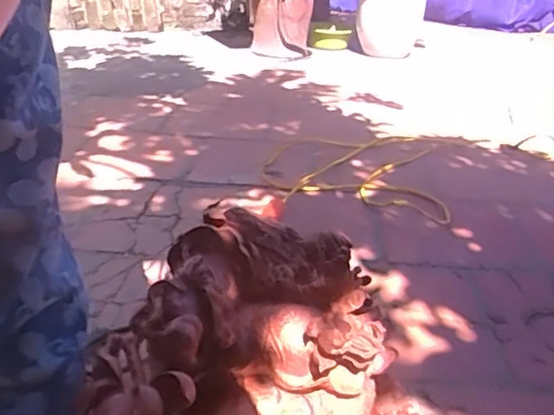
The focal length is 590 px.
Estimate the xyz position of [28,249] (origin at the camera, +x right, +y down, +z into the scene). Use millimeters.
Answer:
(-164, 28, 401)

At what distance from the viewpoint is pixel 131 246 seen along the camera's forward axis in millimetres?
1212

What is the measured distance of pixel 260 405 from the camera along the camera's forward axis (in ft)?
1.58

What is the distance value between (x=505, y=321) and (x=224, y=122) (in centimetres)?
111.4

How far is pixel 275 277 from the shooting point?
557 mm

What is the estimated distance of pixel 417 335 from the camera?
0.94m

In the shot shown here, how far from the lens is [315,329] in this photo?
0.48 metres

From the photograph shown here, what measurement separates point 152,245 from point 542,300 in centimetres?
74.8

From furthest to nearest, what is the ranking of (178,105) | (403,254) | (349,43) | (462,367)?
1. (349,43)
2. (178,105)
3. (403,254)
4. (462,367)

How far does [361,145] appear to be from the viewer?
1668mm

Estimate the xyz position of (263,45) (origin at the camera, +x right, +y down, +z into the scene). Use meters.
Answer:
(-0.057, -0.716, 2.629)

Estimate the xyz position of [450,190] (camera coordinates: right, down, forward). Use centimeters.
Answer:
(43.9, -4.3, 147.9)

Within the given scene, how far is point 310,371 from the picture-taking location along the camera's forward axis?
493mm

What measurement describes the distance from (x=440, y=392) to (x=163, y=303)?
485 mm

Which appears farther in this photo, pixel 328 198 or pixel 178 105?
pixel 178 105

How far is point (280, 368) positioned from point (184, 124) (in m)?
1.40

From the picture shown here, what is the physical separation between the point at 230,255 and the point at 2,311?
0.23 metres

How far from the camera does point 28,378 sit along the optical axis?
442 mm

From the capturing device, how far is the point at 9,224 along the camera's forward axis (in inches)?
15.55

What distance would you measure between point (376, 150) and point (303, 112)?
0.41 metres

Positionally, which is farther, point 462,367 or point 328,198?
point 328,198

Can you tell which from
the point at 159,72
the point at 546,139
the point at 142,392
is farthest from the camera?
the point at 159,72

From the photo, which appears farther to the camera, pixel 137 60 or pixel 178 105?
pixel 137 60
